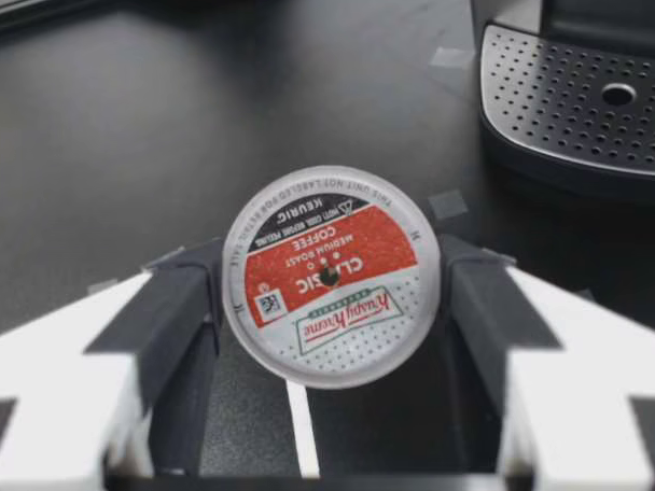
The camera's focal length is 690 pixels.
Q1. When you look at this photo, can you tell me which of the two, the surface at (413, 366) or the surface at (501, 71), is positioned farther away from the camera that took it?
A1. the surface at (501, 71)

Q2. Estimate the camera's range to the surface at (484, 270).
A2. approximately 100 millimeters

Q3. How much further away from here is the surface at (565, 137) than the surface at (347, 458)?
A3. approximately 56 millimeters

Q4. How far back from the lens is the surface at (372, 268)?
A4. approximately 118 millimeters

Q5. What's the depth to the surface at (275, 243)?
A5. approximately 120 millimeters

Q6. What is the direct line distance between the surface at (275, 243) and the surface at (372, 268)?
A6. approximately 18 millimeters

